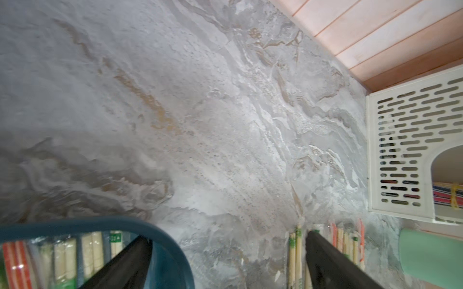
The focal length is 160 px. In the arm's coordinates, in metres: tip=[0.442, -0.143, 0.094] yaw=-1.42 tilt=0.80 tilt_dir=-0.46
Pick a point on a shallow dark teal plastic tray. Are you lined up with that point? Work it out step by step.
Shallow dark teal plastic tray: pixel (167, 265)
Spot straight below the gripper: (188, 214)
Offset right in the picture ≈ -0.018 m
Offset up in the picture ≈ -0.037 m
Picture right, in the arm's axes = (cos(yaw), sin(yaw)) = (cos(-1.42), sin(-1.42)) = (0.150, -0.989)
Picture up, in the arm's axes = (-sin(yaw), cos(yaw)) = (0.989, 0.150)
Move = offset right · picture right + offset up · picture up = -0.018 · (0.150, -0.989) + (-0.037) · (0.989, 0.150) = (-0.039, 0.012) m
New position = tip + move = (0.442, -0.143) + (-0.039, 0.012) = (0.403, -0.131) m
Distance to move = √((-0.039)² + 0.012²) = 0.041 m
Lined up (within 0.02 m)? 0.041 ≥ 0.02, so no
